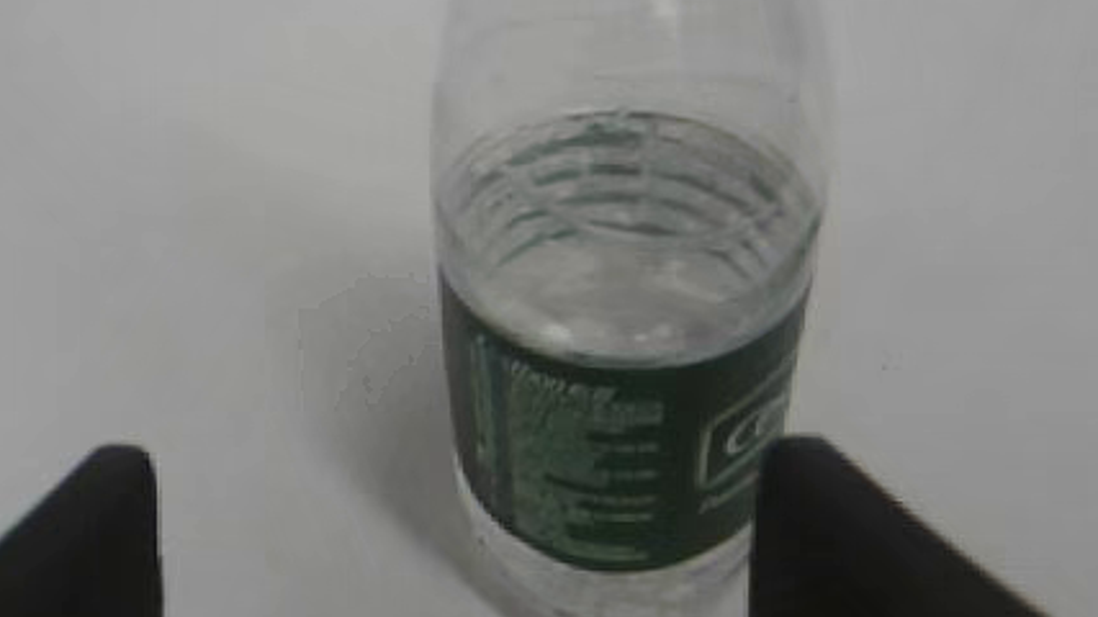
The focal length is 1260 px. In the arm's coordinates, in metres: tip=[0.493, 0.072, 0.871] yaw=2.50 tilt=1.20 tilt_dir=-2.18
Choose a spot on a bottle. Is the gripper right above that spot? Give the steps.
Bottle: at (636, 286)
Where the gripper would land: below the picture
Error right in the picture ~ 0.025 m
Error up in the picture ~ 0.060 m
Picture right, in the arm's axes = (cos(yaw), sin(yaw)) = (cos(2.50), sin(2.50)) = (-0.801, 0.598)
Picture up, in the arm's axes = (-sin(yaw), cos(yaw)) = (-0.598, -0.801)
Move = error right * picture right + error up * picture up = 0.025 * (-0.801, 0.598) + 0.060 * (-0.598, -0.801) = (-0.056, -0.033) m
Target = tip + move = (0.493, 0.072) + (-0.056, -0.033) = (0.437, 0.039) m
Distance to move = sqrt((-0.056)**2 + (-0.033)**2) = 0.065 m
Lined up (within 0.02 m)? 0.065 >= 0.02, so no
